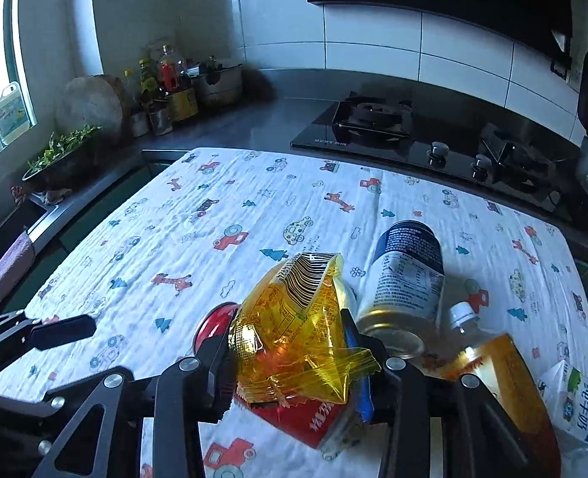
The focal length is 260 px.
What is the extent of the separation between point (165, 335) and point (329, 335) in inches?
7.17

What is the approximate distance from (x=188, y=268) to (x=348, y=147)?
0.394m

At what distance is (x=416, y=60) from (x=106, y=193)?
3.310 ft

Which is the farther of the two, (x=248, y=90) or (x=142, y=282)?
(x=248, y=90)

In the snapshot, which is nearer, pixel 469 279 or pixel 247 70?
pixel 469 279

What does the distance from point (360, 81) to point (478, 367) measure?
0.891 metres

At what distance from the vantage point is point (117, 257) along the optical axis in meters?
0.291

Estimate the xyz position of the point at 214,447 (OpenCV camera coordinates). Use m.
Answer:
(-0.057, 0.151, 0.138)

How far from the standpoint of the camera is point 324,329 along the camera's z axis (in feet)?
0.334

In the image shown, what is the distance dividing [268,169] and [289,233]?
0.552 ft

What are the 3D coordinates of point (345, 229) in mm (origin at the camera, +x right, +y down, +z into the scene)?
(60, -11, 303)

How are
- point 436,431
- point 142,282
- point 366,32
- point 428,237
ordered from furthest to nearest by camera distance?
point 366,32 → point 142,282 → point 428,237 → point 436,431

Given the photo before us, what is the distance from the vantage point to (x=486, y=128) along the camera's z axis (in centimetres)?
55.2

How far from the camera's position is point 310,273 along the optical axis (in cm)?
13.2

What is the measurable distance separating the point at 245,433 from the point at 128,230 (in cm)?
32.0

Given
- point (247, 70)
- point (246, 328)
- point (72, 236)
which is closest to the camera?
point (246, 328)

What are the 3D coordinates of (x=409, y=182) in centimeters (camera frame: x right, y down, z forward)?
(18.4, -9.1, 38.1)

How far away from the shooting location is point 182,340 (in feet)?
0.678

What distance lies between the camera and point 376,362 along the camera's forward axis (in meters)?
0.079

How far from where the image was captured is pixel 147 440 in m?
0.135

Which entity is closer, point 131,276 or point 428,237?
point 428,237

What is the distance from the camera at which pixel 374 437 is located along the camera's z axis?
0.461 ft

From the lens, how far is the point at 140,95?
695 mm
